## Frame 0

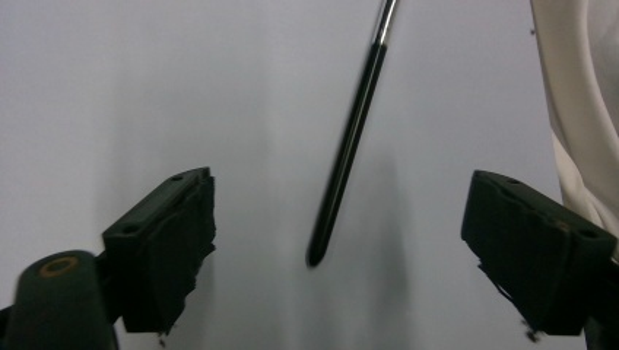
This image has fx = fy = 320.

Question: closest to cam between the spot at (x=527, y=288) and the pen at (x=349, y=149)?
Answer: the spot at (x=527, y=288)

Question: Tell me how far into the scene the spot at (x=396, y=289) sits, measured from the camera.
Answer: 13.8 cm

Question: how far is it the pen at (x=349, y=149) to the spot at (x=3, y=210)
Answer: 16.0 cm

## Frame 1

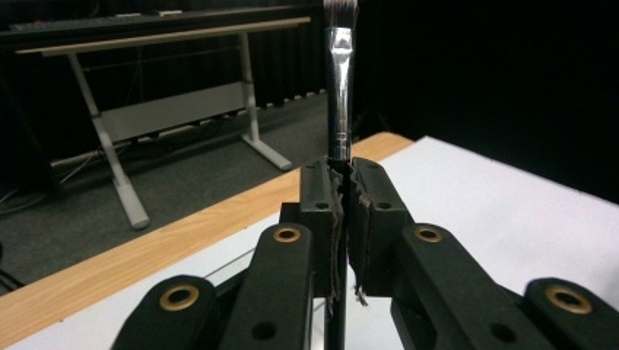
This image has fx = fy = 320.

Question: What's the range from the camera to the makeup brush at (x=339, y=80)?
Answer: 9.8 cm

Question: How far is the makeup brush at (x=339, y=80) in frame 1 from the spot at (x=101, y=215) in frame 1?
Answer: 162.7 cm

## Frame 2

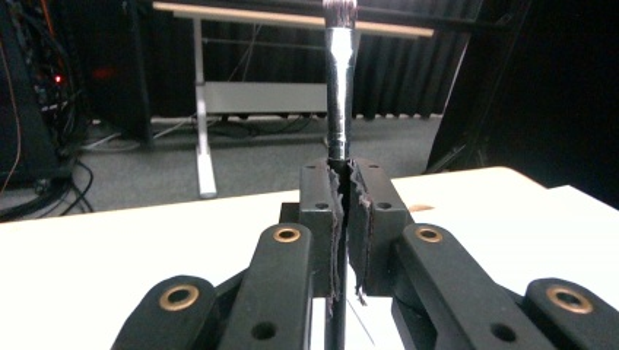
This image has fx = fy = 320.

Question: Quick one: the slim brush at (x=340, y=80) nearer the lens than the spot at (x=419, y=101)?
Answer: yes

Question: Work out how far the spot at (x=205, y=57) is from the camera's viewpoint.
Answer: 168.4 cm

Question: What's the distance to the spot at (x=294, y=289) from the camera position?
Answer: 5.6 cm

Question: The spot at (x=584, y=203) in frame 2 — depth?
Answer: 42.9 cm

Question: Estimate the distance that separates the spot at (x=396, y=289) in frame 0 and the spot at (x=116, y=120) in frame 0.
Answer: 15.0 cm

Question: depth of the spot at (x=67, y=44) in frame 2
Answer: 144.9 cm

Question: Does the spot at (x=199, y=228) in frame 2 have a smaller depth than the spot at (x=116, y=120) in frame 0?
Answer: no

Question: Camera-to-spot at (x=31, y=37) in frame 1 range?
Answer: 79.8 cm

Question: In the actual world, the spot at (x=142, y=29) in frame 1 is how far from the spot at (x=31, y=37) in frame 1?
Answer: 25.9 cm

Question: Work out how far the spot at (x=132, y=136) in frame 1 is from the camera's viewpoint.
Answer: 151.0 cm

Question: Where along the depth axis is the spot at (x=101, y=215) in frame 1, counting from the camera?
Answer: 140.9 cm

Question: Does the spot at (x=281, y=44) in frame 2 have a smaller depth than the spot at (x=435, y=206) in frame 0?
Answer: no

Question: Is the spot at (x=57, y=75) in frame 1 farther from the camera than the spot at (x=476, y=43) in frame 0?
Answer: yes

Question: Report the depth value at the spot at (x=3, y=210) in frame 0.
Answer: 14.4 cm

